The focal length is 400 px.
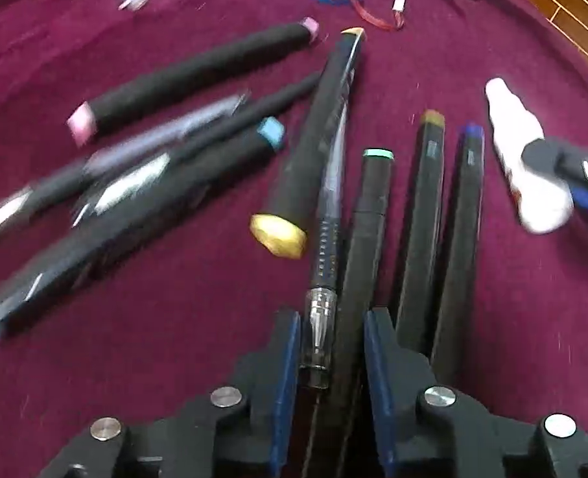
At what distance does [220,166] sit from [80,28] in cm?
15.2

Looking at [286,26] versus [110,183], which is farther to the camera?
[286,26]

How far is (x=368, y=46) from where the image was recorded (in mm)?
233

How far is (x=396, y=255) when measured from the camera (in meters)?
0.162

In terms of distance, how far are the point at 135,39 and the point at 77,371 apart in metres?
0.182

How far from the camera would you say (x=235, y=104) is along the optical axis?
0.180 meters

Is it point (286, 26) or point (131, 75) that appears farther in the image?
point (286, 26)

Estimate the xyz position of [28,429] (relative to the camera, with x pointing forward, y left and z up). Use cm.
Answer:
(10.3, 9.3, -6.6)

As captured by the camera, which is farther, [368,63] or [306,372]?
[368,63]

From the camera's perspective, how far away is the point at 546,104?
0.250m

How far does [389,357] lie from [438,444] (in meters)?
0.029

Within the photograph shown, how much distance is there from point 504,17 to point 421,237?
0.310 metres

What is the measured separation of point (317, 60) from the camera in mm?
216

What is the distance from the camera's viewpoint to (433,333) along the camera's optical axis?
0.457ft

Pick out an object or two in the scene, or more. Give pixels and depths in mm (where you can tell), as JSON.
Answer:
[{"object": "pink-ended marker", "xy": [196, 78], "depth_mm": 182}, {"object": "clear-barrelled pen", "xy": [323, 305]}, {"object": "black green-capped marker", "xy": [361, 312]}, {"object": "blue cap", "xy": [465, 221], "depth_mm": 162}, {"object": "light-blue-ended marker", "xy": [124, 240], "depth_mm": 140}, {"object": "brownish cap", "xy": [426, 208], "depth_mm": 162}]

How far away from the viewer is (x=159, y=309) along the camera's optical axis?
13.5 centimetres

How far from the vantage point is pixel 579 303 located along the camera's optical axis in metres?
0.167

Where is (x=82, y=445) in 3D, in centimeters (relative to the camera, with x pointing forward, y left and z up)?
(6.4, 4.3, -4.1)
